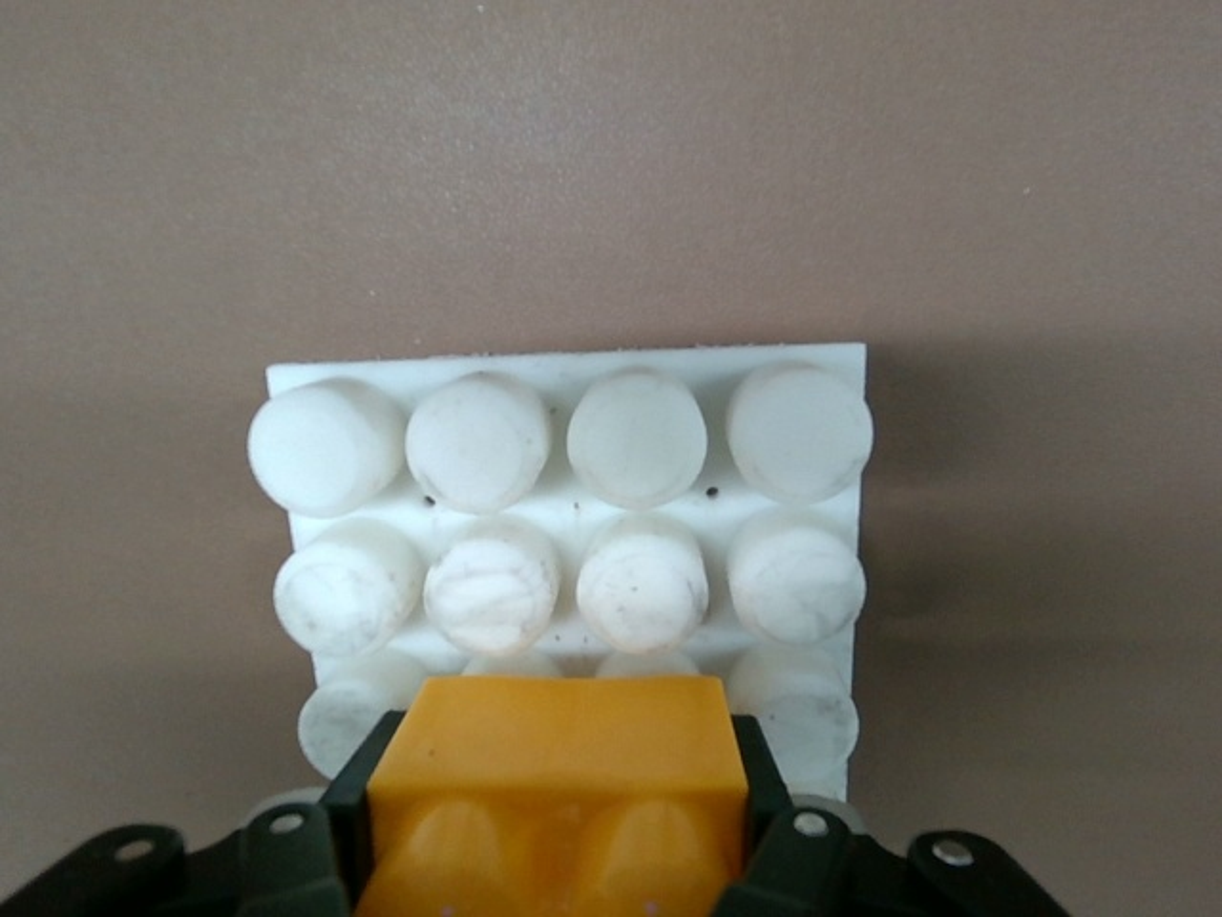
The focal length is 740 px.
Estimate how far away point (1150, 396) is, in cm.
15.9
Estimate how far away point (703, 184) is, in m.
0.151
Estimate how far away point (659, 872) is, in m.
0.106
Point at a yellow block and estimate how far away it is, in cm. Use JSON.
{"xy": [583, 797], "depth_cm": 11.7}
